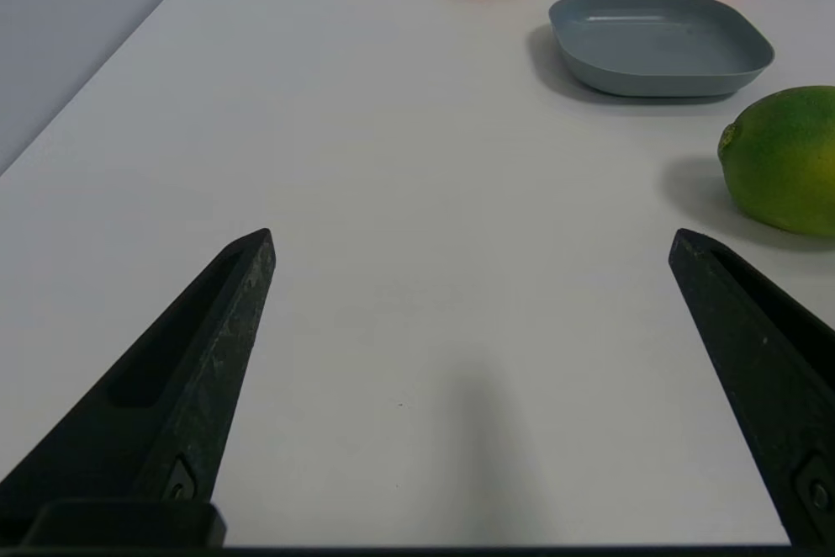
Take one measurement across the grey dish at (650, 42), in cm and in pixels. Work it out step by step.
True size ≈ 13.3 cm
Edge pixels: (558, 43), (769, 43)
Size in the image = 769 − 558 = 211 px
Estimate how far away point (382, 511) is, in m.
0.167
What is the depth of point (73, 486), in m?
0.062
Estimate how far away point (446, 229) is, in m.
0.258
